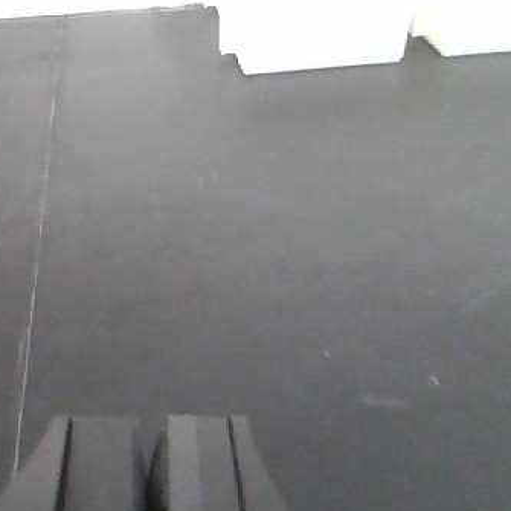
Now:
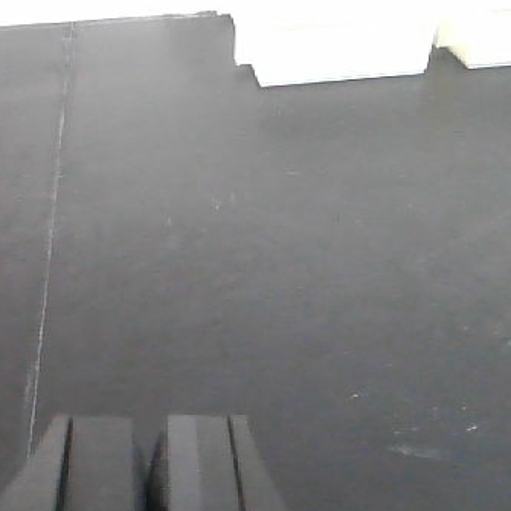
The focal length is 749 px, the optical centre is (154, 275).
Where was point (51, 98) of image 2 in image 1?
[42, 86]
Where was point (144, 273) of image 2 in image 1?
[130, 247]
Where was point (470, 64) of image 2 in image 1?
[445, 53]
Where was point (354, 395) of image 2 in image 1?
[325, 353]
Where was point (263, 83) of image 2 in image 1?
[246, 71]
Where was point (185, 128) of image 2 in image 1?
[171, 114]
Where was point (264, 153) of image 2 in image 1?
[246, 136]
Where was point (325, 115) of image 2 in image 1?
[305, 100]
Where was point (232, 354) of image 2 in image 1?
[212, 318]
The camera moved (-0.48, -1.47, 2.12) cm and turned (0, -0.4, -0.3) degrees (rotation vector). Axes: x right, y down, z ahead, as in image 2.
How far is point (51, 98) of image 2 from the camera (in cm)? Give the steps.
In image 1: (42, 86)
Lens distortion: small
Without the rotation = (42, 86) rotated by (0, 0.4, 0.3) degrees = (48, 86)
Shift in y = 86 - 98 = -12 px
Pixels from centre = 86 - 275 = -189 px
Depth = (focal length * move down - pixels from centre * move ahead) / shift = (749 * (-1.47) - (-189) * 2.12) / (-12) = (-1101.03 - (-400.68)) / (-12) = -700.35 / (-12) = 58.4 cm
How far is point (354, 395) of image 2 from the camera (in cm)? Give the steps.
In image 1: (325, 353)
Lens distortion: small
Without the rotation = (325, 353) rotated by (0, 0.4, 0.3) degrees = (330, 354)
Shift in y = 354 - 395 = -41 px
Pixels from centre = 354 - 275 = 79 px
Depth = (focal length * move down - pixels from centre * move ahead) / shift = (749 * (-1.47) - 79 * 2.12) / (-41) = (-1101.03 - 167.48) / (-41) = -1268.51 / (-41) = 30.9 cm
